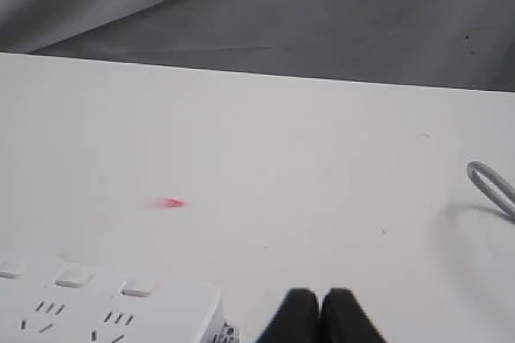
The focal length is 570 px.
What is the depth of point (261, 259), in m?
0.41
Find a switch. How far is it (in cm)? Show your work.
Pixel: (75, 278)
Edges: (57, 278), (90, 278)
Span in the image = 90 - 57 = 33 px
Physical span ≈ 1.9 cm
Distance = focal length * physical span / span in the image = 570 * 1.9 / 33 = 32.8 cm
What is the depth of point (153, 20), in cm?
123.8
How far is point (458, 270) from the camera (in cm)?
40.9
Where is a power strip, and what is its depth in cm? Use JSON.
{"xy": [49, 319], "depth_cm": 32.2}
